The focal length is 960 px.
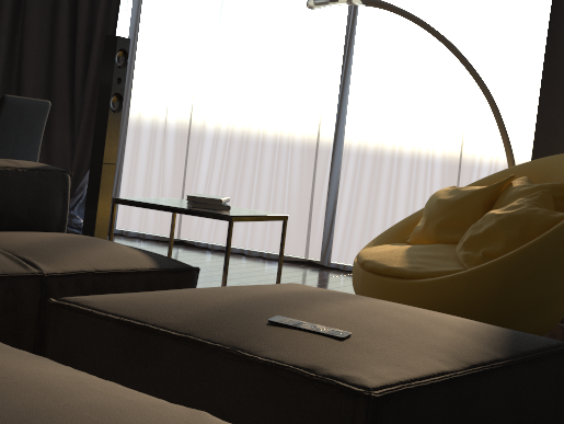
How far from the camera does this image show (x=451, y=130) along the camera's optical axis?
676 cm

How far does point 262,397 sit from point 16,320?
109 centimetres

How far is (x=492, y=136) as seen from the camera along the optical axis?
6.67 meters

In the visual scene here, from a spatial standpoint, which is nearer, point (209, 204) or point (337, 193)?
point (209, 204)

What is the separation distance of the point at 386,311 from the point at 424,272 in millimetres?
1623

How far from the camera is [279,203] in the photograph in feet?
24.0

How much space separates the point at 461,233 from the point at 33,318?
2405 mm

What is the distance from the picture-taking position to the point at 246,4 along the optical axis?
745 centimetres

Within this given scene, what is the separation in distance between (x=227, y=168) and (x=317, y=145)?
2.47ft

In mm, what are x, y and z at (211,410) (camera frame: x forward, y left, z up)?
(2204, 155, -438)

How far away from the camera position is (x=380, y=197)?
6994mm

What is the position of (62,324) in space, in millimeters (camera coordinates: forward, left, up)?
(2578, 569, -290)

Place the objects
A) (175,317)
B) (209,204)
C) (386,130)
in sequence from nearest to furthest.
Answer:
(175,317) < (209,204) < (386,130)

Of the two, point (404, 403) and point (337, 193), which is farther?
point (337, 193)

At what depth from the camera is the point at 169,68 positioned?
304 inches

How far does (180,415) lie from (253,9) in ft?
19.9

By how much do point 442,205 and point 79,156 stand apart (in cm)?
385

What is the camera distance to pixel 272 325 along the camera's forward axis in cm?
236

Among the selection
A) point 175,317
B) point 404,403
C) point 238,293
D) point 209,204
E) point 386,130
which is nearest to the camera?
point 404,403

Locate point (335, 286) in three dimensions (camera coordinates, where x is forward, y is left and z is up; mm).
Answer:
(6273, -348, -476)

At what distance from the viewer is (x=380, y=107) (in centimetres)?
700

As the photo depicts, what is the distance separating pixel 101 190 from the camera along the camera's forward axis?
439 centimetres

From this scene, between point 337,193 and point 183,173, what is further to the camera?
point 183,173
